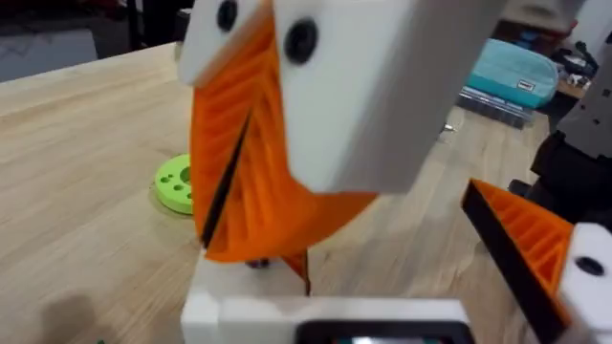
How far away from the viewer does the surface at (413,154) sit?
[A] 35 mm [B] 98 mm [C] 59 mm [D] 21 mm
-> B
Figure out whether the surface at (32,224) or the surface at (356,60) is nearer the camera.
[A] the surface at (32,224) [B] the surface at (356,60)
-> B
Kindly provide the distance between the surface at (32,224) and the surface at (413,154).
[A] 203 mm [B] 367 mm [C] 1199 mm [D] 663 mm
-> B
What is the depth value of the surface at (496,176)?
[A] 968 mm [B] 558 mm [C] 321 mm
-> B
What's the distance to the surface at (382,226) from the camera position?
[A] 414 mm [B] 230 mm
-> A
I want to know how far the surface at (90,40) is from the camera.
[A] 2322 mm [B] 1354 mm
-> B
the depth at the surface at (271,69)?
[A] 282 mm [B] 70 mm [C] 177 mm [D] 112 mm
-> D
